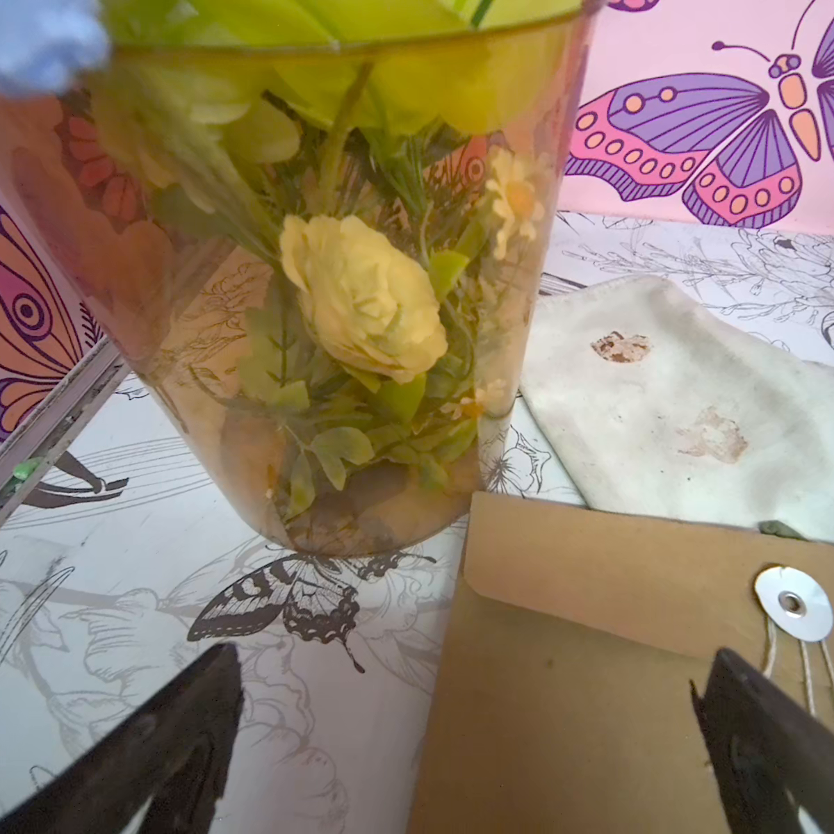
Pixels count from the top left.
The blue glove: offset from the fingertips, in the hand frame?

4.5 centimeters left, 9.7 centimeters up and 0.5 centimeters back to get there.

